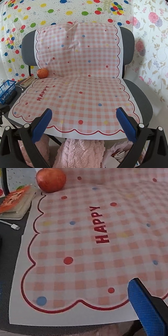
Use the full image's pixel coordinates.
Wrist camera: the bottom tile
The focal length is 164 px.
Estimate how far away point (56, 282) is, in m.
0.23
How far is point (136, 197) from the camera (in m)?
0.37
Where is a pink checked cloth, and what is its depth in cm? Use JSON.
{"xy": [128, 227], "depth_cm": 28.3}
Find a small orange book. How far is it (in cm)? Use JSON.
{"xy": [15, 203], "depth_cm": 35.7}
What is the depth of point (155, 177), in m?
0.44
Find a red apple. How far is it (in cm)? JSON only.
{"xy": [51, 179], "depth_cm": 40.5}
